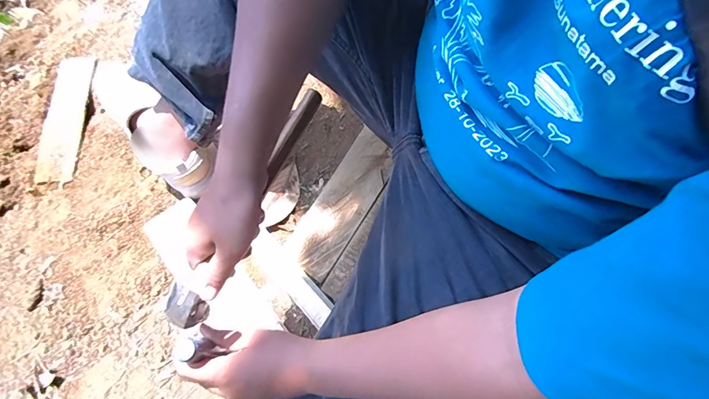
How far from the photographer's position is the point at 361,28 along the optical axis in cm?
42.4

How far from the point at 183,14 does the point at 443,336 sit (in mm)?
458

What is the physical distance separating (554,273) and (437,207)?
170 mm

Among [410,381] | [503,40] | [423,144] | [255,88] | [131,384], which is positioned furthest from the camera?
[131,384]

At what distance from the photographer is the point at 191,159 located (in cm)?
62.6

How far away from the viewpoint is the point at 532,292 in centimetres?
25.7

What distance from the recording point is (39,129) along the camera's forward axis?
800mm

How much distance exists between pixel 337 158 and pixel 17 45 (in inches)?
33.09

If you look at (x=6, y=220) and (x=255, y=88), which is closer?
(x=255, y=88)

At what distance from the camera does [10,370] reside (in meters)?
0.700

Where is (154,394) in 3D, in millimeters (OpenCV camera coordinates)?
(-310, 301, 613)

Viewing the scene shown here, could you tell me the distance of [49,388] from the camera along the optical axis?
647 mm

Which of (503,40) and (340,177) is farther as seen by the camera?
(340,177)

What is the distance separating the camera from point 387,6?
423 mm

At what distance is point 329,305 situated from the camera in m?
0.592

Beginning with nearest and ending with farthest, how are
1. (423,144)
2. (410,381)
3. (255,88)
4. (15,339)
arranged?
(410,381), (255,88), (423,144), (15,339)

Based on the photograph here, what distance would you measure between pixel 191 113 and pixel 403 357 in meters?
0.423

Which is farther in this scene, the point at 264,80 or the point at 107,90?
the point at 107,90

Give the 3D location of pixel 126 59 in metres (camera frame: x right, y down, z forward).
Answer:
(-0.460, -0.282, 0.805)

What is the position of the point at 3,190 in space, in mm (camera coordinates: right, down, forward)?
(-674, -18, 762)

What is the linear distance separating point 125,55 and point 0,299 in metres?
0.520

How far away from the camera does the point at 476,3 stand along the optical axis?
0.246 meters

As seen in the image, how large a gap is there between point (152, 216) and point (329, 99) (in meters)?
0.376
